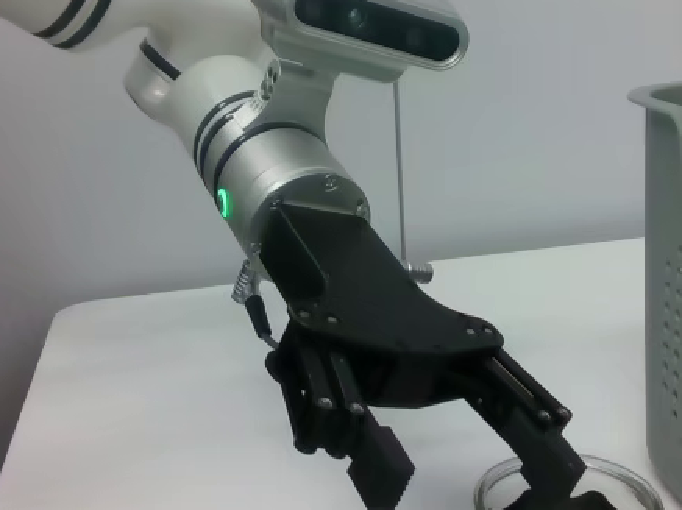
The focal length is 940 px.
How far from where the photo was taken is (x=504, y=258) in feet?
2.60

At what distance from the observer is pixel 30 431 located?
57.2 cm

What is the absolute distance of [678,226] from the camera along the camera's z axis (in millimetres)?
403

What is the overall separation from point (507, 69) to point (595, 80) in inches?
3.17

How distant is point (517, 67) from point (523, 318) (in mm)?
253

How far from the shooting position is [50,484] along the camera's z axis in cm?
51.2

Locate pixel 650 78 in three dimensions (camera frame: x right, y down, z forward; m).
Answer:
(0.272, -0.156, 0.829)

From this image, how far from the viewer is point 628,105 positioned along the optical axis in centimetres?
83.5

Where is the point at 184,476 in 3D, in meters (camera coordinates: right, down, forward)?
(-0.082, 0.117, 0.506)

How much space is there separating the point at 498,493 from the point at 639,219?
0.52m

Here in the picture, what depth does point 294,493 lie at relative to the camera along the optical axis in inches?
19.01

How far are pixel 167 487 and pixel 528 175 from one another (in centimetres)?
47.2

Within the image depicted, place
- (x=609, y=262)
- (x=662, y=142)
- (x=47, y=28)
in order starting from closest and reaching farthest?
1. (x=662, y=142)
2. (x=47, y=28)
3. (x=609, y=262)

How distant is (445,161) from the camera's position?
82.8 cm

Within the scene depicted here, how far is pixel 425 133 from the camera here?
817 millimetres

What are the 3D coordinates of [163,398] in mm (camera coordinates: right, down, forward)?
(-111, 89, 595)

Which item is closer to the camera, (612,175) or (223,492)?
(223,492)

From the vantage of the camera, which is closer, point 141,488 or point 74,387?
point 141,488

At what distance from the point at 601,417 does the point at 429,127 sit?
0.36 metres

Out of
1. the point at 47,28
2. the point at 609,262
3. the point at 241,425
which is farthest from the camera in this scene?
the point at 609,262

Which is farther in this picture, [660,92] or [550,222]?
[550,222]

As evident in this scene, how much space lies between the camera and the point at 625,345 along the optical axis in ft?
2.02
